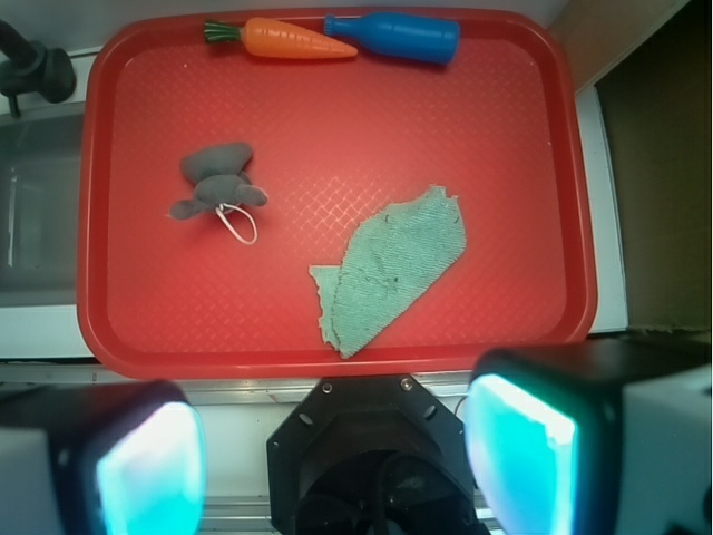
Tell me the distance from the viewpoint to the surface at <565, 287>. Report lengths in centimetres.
30.1
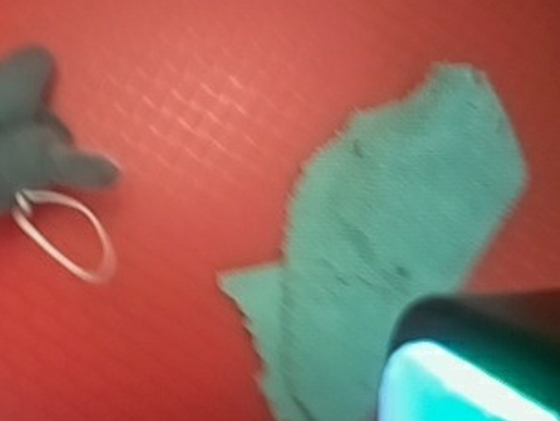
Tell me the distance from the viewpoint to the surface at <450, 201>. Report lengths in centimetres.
24.7
